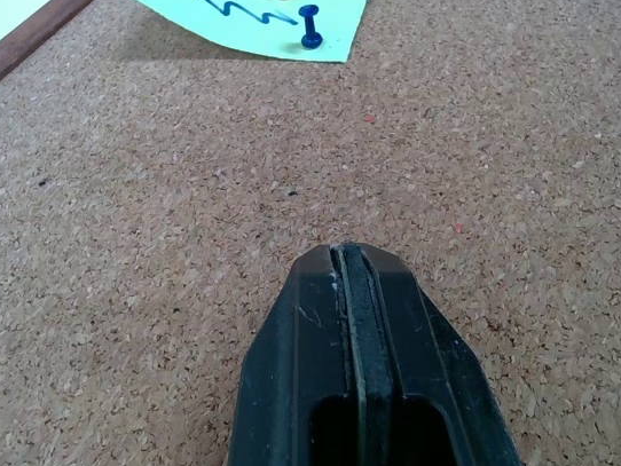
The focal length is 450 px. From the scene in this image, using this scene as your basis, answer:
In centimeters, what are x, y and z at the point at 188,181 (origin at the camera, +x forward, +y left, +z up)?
(13.0, 3.5, 1.5)

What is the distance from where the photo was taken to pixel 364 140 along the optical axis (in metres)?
0.131

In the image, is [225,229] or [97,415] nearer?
[97,415]

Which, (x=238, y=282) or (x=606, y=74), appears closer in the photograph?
(x=238, y=282)

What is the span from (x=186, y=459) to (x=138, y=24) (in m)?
0.165

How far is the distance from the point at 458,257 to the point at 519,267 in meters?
0.013

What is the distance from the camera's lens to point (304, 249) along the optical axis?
0.371ft

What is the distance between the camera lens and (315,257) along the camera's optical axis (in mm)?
94

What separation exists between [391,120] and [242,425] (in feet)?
0.330

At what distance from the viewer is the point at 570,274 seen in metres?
0.101

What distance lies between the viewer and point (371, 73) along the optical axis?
0.480 ft

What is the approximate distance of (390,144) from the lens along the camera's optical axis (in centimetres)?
12.9

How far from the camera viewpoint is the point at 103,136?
0.473 feet

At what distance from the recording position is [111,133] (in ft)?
0.475

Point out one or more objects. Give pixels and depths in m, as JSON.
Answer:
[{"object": "dark blue pushpin", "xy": [309, 26], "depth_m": 0.152}]

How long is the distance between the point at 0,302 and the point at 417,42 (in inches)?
5.83

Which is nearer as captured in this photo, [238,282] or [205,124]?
[238,282]

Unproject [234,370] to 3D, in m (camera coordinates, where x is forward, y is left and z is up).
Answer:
(0.098, 0.017, -0.030)
